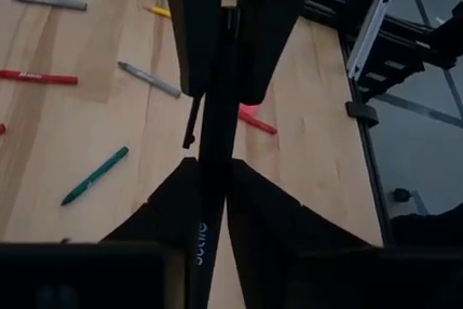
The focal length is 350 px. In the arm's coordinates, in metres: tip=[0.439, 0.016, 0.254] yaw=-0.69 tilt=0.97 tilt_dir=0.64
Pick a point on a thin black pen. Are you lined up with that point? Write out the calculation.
Thin black pen: at (213, 138)
Spot straight below the gripper: (218, 179)
Gap right in the image: about -0.008 m
Gap up in the image: about 0.004 m
Image right, in the arm's axes = (cos(yaw), sin(yaw)) = (cos(-0.69), sin(-0.69)) = (0.771, -0.637)
Image up, in the arm's axes = (-sin(yaw), cos(yaw)) = (0.637, 0.771)
Move = gap right * image right + gap up * image up = -0.008 * (0.771, -0.637) + 0.004 * (0.637, 0.771) = (-0.004, 0.008) m
Target = tip + move = (0.439, 0.016) + (-0.004, 0.008) = (0.435, 0.024) m
Length of the move = sqrt((-0.004)^2 + 0.008^2) = 0.009 m
Lined up (within 0.02 m)? 0.009 < 0.02, so yes
